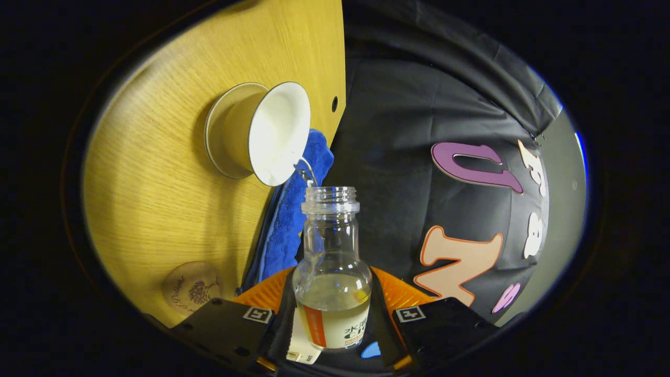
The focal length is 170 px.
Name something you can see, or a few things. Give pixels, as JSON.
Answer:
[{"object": "open teacup", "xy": [264, 133]}, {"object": "water bottle", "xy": [332, 272]}]

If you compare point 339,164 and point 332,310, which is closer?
point 332,310

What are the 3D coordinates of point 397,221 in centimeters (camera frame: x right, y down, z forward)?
(18.2, 9.4, 46.2)

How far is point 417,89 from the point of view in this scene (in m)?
0.517

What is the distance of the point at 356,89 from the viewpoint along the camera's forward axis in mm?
580

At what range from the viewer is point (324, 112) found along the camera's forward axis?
0.370 metres

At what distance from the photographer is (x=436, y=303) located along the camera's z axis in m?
0.063

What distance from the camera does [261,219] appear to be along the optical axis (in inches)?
9.84

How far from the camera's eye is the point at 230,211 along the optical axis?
0.565 ft

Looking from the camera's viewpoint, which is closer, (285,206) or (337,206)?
(337,206)

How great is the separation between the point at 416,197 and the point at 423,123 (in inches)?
12.75

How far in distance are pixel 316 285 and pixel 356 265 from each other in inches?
1.31

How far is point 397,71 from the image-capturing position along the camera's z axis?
1.747 ft

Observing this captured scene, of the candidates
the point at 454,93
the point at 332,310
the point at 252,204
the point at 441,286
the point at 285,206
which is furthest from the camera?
the point at 454,93

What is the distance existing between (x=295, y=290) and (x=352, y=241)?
0.062 metres

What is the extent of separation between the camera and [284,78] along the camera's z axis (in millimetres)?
172

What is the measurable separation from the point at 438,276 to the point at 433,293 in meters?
0.072

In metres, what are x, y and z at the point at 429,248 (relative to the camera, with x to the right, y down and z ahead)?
(0.277, 0.184, 0.413)
